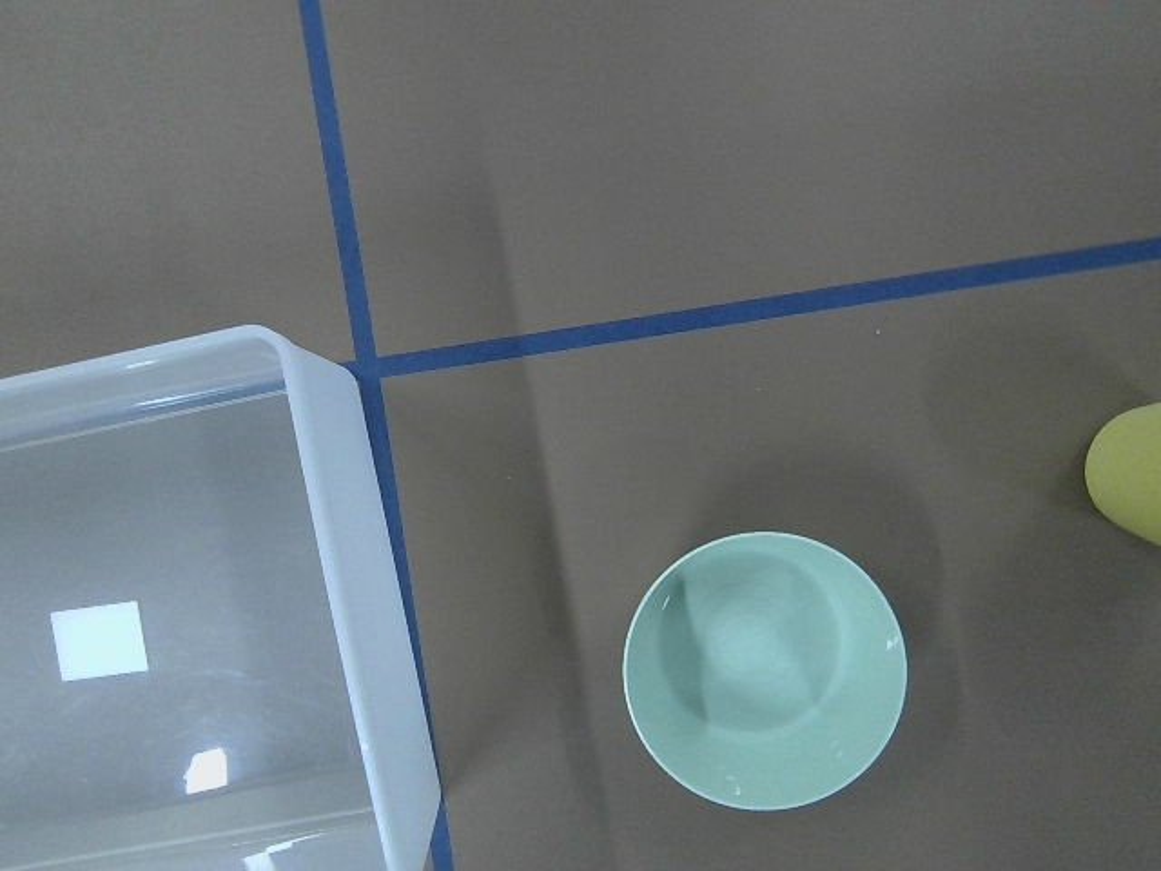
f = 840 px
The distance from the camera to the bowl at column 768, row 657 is 40.2 centimetres.
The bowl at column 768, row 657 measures 12.3 centimetres across.
